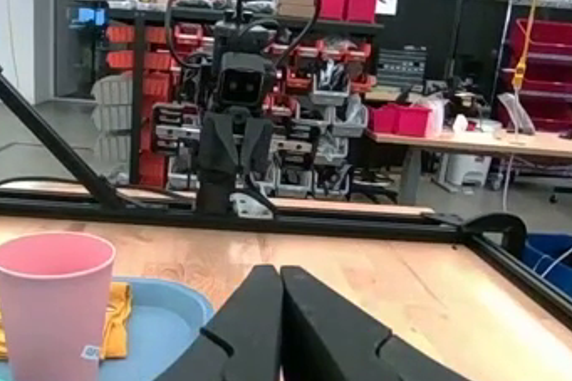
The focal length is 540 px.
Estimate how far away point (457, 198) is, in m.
3.67
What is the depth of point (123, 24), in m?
2.65
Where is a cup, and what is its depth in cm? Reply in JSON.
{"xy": [54, 307], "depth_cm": 33.0}
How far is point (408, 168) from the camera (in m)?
2.69
